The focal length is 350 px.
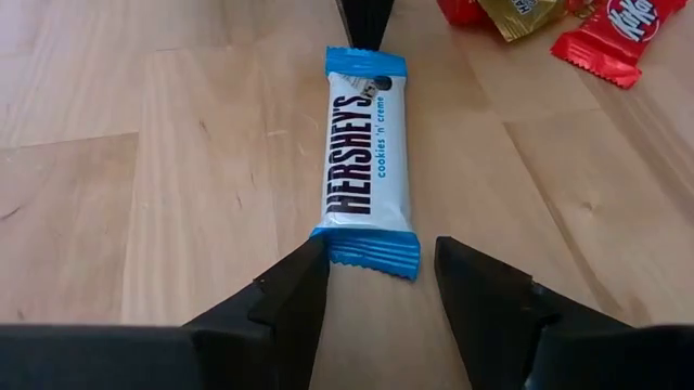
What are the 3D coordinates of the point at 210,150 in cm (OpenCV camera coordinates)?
(-4.6, -1.6, 11.7)

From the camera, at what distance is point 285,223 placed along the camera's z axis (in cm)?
10.6

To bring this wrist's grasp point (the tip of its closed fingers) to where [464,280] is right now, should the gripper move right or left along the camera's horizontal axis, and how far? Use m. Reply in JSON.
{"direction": "right", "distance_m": 0.018}

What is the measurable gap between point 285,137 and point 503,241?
0.257 feet

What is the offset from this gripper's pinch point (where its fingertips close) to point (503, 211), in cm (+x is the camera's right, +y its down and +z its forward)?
(3.9, -1.5, 0.3)

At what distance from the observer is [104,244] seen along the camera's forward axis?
99mm

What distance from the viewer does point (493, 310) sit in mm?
72

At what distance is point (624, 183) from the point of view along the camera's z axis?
4.72 inches

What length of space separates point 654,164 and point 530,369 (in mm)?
109

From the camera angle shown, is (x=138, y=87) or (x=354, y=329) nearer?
(x=354, y=329)

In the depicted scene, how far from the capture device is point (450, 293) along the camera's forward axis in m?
0.095

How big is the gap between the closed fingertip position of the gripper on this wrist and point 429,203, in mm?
24

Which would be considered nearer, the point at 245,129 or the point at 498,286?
the point at 498,286

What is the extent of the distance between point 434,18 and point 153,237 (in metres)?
0.144

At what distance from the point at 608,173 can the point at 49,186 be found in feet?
0.603

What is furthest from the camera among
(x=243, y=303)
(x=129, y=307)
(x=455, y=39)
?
(x=455, y=39)

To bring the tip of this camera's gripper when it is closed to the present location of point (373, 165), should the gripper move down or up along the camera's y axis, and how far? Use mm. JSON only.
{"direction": "up", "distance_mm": 29}

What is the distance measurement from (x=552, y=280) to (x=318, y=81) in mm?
104

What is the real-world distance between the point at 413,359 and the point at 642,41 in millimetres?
165

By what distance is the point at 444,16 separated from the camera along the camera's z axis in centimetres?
16.0

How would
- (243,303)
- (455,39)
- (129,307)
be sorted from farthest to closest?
(455,39)
(129,307)
(243,303)

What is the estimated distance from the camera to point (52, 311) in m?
0.090

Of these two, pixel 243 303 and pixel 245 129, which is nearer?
pixel 243 303

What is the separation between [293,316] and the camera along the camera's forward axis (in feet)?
0.224

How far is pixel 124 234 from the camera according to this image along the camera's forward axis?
101 mm

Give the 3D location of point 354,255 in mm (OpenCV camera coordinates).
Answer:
(1, 16, 101)

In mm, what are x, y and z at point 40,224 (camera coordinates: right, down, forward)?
(-90, 8, 101)
